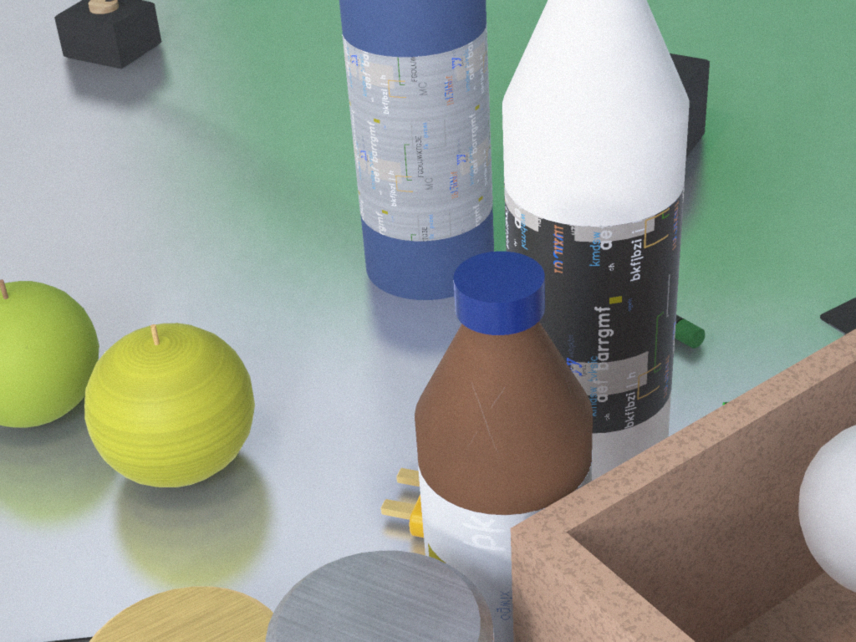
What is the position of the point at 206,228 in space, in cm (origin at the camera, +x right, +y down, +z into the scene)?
(-13.8, -5.8, 85.1)

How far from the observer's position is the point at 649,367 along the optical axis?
23.71 inches

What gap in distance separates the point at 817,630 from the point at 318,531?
224 mm

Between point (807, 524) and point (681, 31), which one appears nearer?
point (807, 524)

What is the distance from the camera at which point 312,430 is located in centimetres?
68.9

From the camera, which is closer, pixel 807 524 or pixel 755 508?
pixel 807 524

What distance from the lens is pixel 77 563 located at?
0.62m

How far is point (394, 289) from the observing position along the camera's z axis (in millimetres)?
777

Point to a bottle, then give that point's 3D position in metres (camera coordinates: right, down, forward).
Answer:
(497,426), at (0.023, 0.035, 0.455)

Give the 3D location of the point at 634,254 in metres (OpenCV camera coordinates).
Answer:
(0.085, -0.027, 0.561)

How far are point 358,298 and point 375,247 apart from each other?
32 millimetres

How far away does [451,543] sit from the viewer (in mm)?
488

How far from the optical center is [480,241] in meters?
0.77

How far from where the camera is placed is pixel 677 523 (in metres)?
0.50

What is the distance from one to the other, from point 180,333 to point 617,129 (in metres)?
0.23

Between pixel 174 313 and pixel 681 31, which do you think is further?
pixel 681 31

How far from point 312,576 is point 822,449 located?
186 millimetres

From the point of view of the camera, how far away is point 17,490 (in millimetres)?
665
